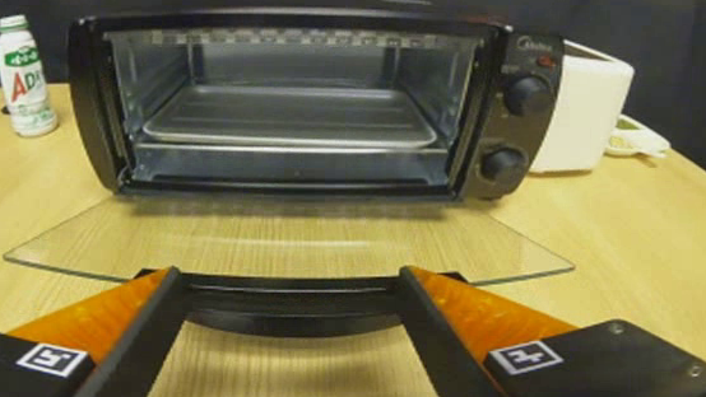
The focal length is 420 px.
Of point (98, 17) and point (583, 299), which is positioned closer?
point (98, 17)

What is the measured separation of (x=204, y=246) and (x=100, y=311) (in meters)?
0.200

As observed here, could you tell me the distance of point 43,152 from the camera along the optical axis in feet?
1.321

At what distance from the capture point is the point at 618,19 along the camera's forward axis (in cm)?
71.6

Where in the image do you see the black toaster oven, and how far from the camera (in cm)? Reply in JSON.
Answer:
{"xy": [528, 41], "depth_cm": 25.5}

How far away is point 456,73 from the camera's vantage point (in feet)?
0.989

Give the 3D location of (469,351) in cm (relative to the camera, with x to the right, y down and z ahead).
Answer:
(3.2, 4.7, 10.0)

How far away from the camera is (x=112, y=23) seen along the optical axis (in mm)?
215

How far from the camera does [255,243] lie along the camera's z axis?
0.316 meters

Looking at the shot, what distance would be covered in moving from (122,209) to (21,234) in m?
0.102

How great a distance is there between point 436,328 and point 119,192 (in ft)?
0.972

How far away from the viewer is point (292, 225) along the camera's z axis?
0.341 m

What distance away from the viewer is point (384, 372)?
22.4 centimetres

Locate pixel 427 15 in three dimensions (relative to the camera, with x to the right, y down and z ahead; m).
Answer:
(0.053, -0.135, 0.247)

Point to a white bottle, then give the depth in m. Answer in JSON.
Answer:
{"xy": [23, 79], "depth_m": 0.361}

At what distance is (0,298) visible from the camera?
0.212 m

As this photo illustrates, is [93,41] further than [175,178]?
No

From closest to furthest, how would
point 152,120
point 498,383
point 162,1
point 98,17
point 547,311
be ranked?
point 498,383 → point 98,17 → point 547,311 → point 152,120 → point 162,1

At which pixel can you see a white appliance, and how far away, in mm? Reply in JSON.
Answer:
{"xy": [590, 104], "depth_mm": 365}

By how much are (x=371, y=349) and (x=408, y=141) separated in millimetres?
186

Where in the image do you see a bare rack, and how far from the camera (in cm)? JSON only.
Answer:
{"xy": [291, 118], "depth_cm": 36.2}
